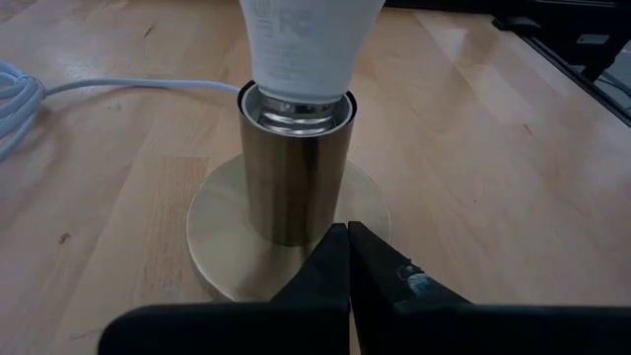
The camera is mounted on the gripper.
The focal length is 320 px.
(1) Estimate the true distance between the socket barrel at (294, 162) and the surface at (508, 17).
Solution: 446 mm
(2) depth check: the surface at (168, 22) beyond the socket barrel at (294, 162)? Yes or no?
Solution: Yes
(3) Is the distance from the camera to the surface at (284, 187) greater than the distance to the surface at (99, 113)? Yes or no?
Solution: No
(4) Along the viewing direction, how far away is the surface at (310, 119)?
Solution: 105 mm
